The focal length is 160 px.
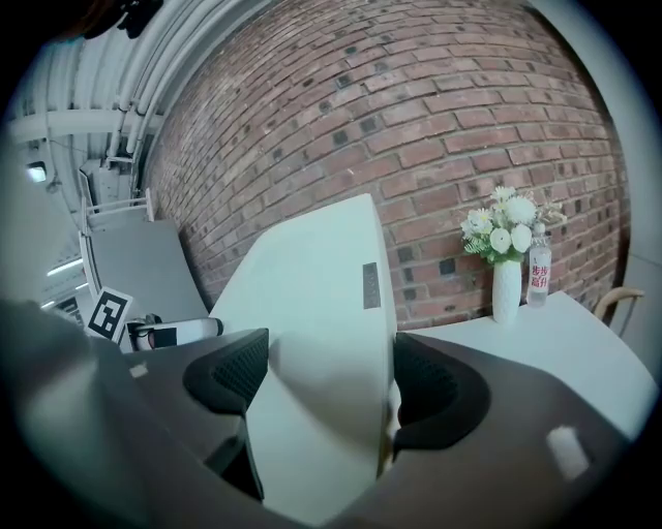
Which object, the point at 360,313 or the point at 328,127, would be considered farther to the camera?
the point at 328,127

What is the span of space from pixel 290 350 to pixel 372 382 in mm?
55

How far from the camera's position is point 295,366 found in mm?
82

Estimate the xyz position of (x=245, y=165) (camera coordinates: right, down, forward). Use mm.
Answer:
(-311, -344, 477)

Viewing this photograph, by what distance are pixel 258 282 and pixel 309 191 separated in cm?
36.1

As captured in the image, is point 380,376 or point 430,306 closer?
point 380,376

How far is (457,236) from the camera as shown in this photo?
12.72 inches

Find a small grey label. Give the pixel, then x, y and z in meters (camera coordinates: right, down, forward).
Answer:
[371,285], at (0.026, 0.016, 0.097)

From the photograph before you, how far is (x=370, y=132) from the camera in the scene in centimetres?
32.3

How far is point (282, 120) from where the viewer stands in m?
0.384

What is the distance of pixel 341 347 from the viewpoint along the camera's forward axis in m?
0.080

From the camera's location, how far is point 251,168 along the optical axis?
1.548ft

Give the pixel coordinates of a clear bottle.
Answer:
(537, 274)

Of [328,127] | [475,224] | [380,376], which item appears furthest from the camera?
[328,127]

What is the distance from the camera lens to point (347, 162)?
1.205ft

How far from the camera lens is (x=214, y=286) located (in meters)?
0.774

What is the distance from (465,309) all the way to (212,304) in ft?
4.154

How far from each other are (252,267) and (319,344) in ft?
0.371

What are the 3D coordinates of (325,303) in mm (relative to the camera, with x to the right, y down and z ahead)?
(-4, 29, 101)
